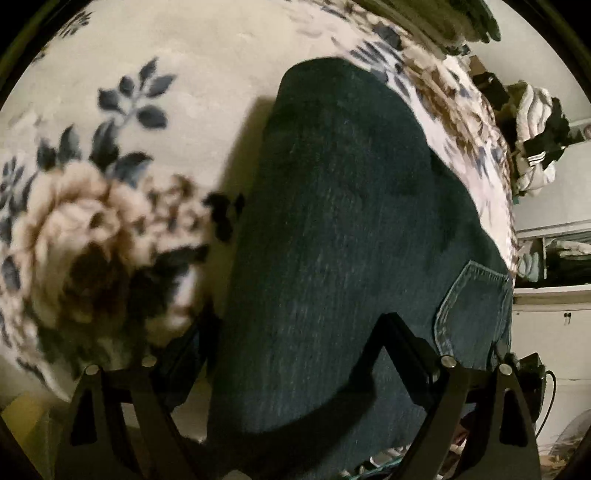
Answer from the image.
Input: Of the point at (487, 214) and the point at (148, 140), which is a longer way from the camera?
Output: The point at (487, 214).
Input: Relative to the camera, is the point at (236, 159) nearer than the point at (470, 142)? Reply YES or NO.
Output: YES.
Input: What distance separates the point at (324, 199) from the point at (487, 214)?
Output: 26.2 centimeters.
